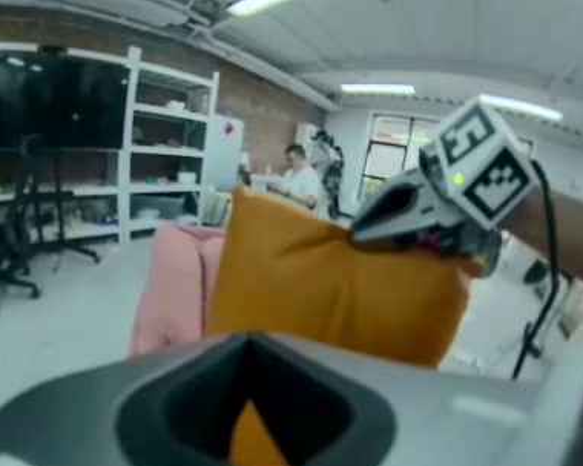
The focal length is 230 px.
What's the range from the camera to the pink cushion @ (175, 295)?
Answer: 47.6cm
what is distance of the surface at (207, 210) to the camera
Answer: 279.1cm
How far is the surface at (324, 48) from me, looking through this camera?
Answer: 286.9cm
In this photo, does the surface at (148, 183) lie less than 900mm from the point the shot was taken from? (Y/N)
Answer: N
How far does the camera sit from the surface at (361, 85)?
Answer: 331.9cm
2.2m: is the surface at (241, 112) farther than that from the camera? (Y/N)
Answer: Y
